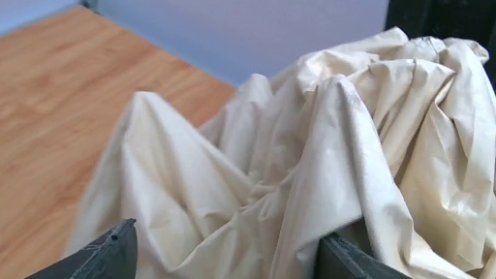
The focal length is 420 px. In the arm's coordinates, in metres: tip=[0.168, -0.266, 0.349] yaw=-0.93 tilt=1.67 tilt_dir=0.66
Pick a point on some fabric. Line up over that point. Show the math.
Fabric: pixel (358, 139)
Spot straight below the gripper: below the picture
Error right in the picture ≈ 0.036 m
Error up in the picture ≈ 0.011 m
Picture right, in the arm's axes = (cos(yaw), sin(yaw)) = (cos(-0.93), sin(-0.93)) = (0.598, -0.802)
Picture up, in the arm's axes = (-sin(yaw), cos(yaw)) = (0.802, 0.598)
Move = error right × picture right + error up × picture up = 0.036 × (0.598, -0.802) + 0.011 × (0.802, 0.598) = (0.030, -0.022) m
Target = tip + move = (0.168, -0.266) + (0.030, -0.022) = (0.198, -0.288) m
Distance to move = √(0.030² + (-0.022)²) = 0.037 m
Already lined up (within 0.02 m)? 0.037 ≥ 0.02, so no
